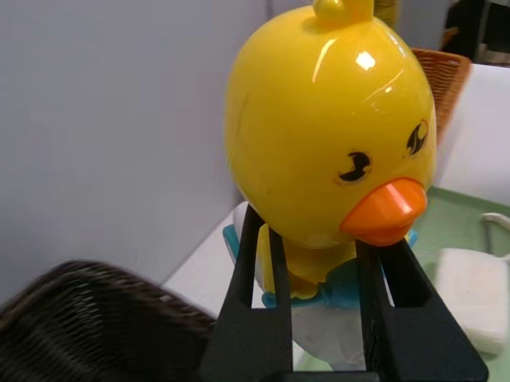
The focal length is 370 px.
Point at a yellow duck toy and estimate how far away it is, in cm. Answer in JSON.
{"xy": [328, 126], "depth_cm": 8.9}
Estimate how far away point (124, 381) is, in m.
0.293
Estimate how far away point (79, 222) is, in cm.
27.9
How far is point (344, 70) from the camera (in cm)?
8.9
